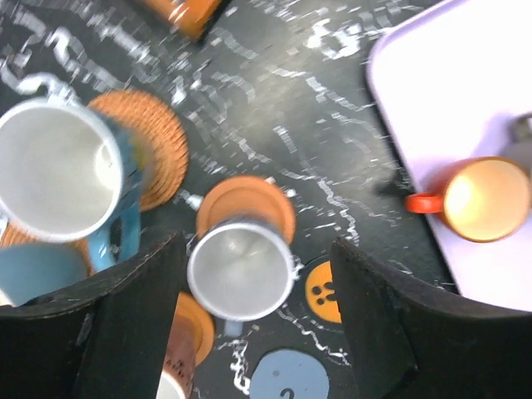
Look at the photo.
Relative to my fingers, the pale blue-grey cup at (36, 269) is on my left.
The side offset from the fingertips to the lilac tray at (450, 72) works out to 16 cm right.
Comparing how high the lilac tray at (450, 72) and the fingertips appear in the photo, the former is higher.
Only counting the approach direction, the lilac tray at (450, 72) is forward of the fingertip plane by 18 cm.
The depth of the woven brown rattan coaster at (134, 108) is 28 cm.
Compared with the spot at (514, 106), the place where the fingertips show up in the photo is lower.
